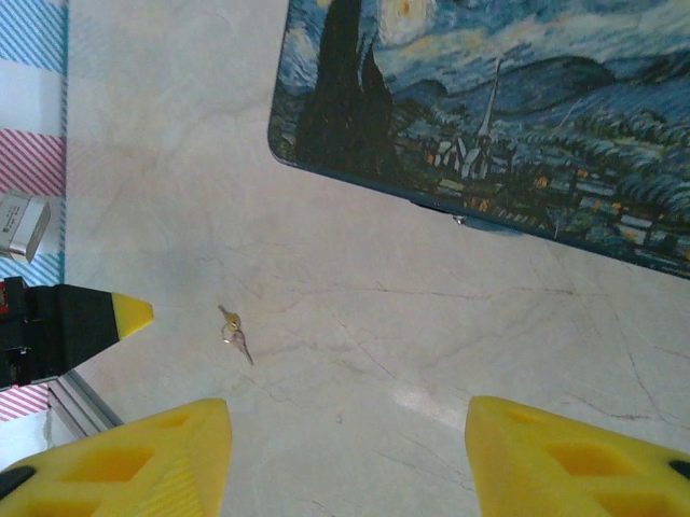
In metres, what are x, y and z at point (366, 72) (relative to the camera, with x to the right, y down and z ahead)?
(0.009, -0.068, 0.153)

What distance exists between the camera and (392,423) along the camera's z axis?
0.245 meters

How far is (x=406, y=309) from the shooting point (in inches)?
9.22

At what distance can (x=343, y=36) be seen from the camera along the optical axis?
0.520 feet

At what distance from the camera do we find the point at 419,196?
0.142 meters

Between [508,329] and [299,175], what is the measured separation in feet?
0.533

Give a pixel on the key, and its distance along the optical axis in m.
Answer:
[234, 332], 0.340 m

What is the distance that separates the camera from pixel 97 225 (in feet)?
1.671

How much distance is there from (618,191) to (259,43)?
0.272 metres

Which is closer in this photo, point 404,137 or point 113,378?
point 404,137

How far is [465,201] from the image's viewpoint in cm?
13.1

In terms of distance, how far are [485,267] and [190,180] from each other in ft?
0.891

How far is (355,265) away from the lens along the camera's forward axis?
25.6 centimetres

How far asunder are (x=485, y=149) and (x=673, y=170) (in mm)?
46

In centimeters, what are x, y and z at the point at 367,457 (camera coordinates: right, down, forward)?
(1.7, 12.1, 25.9)

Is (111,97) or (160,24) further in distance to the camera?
(111,97)

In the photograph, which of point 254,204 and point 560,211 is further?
point 254,204

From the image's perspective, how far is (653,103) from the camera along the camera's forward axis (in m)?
0.099
